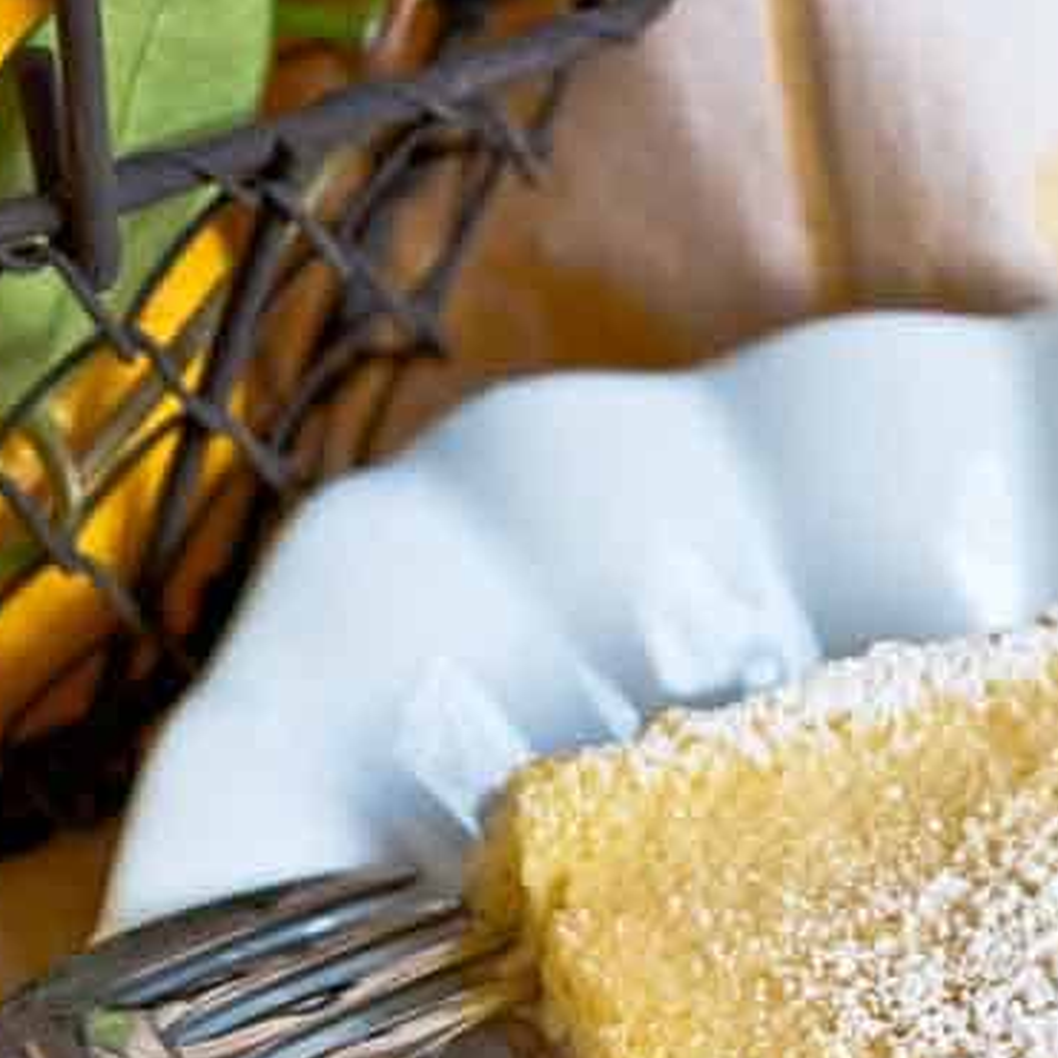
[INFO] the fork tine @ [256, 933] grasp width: 0.4 centimetres
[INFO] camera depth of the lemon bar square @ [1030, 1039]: 32.2 centimetres
